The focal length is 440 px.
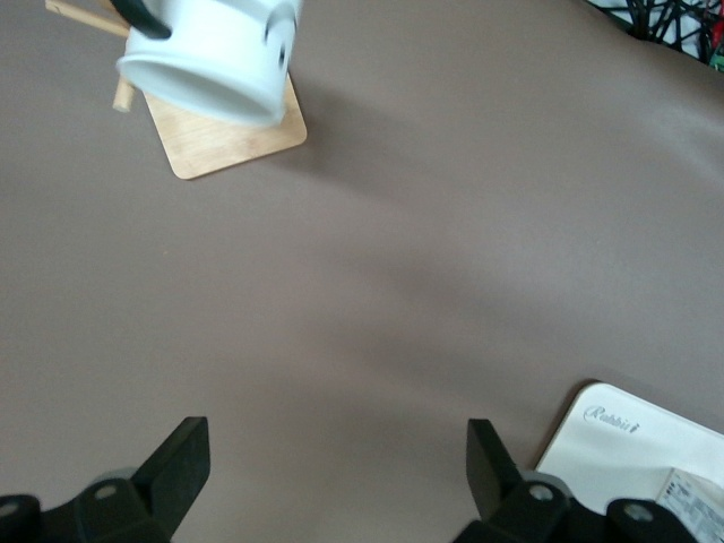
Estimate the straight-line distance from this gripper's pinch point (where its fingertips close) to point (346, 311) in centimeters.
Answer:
39.3

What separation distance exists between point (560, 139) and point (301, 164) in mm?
322

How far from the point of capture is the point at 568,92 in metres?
0.53

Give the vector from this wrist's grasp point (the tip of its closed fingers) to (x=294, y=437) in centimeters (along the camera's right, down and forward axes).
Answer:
(-8.4, 15.1, 41.5)

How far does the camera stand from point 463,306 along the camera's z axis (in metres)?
0.57

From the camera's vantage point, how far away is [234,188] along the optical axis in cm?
51.9

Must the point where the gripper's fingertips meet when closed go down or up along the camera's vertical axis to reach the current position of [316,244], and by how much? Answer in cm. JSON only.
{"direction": "up", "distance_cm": 10.1}

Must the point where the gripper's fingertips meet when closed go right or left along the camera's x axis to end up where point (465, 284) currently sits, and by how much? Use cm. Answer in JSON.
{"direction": "right", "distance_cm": 13.9}

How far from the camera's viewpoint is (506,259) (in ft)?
1.85

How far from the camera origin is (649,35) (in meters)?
0.53

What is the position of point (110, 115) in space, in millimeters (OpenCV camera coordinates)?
(-290, -182, 493)

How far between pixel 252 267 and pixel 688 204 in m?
0.57

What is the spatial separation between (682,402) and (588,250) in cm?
27.4

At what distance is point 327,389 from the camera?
57.2 centimetres

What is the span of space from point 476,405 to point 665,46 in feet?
1.68

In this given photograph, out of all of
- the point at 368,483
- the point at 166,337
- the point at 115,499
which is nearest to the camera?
the point at 115,499

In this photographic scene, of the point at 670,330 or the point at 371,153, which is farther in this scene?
the point at 670,330

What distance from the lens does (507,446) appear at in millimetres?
610

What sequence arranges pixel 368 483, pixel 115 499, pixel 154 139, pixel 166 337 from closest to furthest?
1. pixel 115 499
2. pixel 154 139
3. pixel 166 337
4. pixel 368 483

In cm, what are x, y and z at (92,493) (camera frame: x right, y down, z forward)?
(-6.6, 5.2, 10.5)

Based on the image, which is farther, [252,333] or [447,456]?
[447,456]

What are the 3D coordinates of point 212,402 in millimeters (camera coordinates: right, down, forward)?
(-197, 162, 561)

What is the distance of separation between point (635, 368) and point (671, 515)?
1.977 ft

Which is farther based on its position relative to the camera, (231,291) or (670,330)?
(670,330)

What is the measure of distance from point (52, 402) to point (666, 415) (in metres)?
0.83

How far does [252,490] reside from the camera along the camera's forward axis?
0.59 meters

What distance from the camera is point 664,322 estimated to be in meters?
0.60
